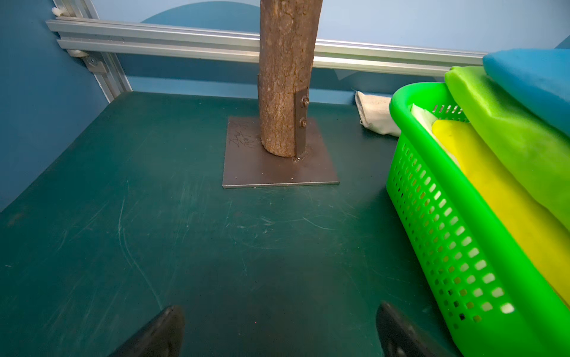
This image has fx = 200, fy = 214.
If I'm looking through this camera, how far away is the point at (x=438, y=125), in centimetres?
22.9 cm.

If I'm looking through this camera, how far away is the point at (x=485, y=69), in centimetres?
19.0 cm.

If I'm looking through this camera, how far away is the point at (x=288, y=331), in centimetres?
15.1 cm.

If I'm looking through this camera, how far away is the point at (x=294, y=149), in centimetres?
26.9 cm.

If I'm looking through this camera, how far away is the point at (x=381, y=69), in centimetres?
36.2 cm.

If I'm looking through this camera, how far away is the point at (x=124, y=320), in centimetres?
15.1 cm.

